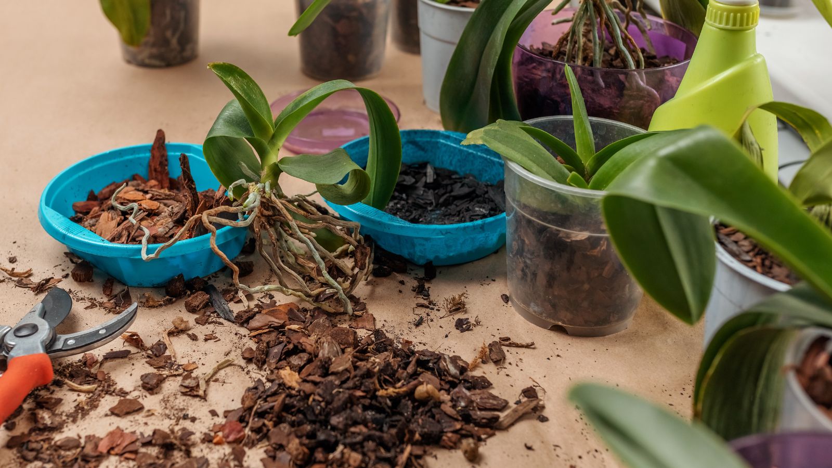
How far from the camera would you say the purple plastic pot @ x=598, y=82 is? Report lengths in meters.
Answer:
0.989 m
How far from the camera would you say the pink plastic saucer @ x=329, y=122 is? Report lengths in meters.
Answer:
1.203 m
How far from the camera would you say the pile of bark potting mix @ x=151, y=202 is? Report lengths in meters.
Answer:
0.996 m
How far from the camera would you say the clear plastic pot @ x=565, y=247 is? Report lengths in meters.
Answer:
0.865 m
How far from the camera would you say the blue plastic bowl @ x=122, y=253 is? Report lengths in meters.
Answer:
0.901 m
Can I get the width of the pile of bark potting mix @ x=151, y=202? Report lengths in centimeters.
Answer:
13.4 cm
